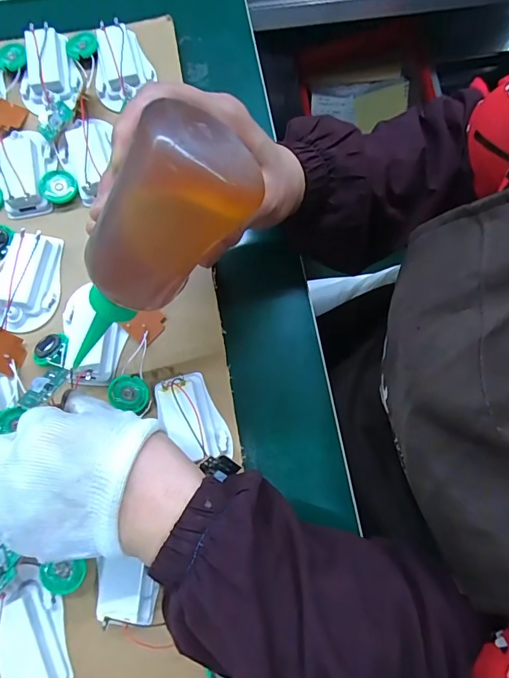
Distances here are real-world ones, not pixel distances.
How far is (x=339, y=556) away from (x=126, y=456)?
0.129 meters

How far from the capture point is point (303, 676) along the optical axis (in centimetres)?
20.0

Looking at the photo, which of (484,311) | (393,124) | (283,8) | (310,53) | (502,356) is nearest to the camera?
(502,356)

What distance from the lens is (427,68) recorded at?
92.5cm

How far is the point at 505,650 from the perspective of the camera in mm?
207

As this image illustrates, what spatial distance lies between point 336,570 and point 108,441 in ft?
0.462

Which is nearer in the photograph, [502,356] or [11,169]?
[502,356]

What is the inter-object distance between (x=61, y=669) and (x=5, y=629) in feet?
0.142

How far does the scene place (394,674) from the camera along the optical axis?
19.6cm

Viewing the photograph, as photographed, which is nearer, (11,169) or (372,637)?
(372,637)

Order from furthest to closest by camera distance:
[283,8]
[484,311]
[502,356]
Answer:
[283,8] → [484,311] → [502,356]

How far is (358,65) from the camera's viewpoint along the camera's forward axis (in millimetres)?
890

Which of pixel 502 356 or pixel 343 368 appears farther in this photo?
pixel 343 368

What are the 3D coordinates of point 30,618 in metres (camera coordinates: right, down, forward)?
(-0.143, 0.179, 0.257)

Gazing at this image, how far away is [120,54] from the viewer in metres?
0.343

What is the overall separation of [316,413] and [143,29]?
37.2 cm

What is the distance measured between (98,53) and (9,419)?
0.317 meters

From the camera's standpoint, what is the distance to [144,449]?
21.7cm

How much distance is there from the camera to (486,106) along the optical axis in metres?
0.298

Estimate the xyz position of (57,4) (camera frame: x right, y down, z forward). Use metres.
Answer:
(-0.191, -0.325, 0.391)

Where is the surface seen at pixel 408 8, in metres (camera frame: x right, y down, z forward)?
(0.180, -0.385, 0.469)

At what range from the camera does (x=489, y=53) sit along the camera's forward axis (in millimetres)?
1082

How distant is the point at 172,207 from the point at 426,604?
9.72 inches
